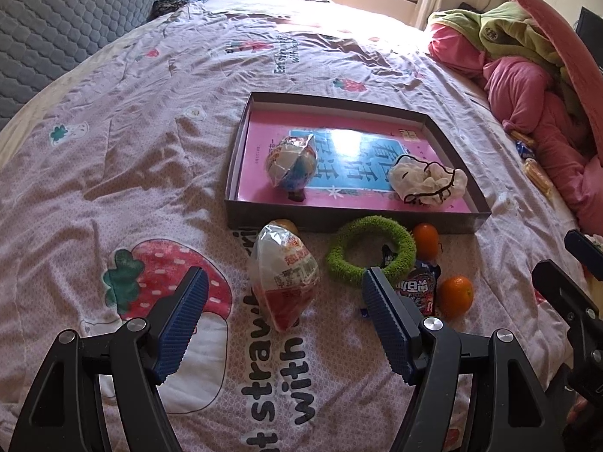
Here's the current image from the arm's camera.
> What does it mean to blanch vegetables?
Briefly boiling them, then cooling in ice water
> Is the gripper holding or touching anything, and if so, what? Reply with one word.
Nothing
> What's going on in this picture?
Dark gripper jaws reach over a bed where a dark-rimmed tray holds a wrapped item and a white scrunched item, with a plastic-wrapped item, a fuzzy green ring, a dark packet and two orange fruits lying in front of it.
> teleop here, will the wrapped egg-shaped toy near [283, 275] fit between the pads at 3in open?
yes
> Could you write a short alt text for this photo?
A black two-jawed gripper hovers over a strawberry-print bedsheet with a shallow tray, wrapped items, a fuzzy green ring and small orange fruits.
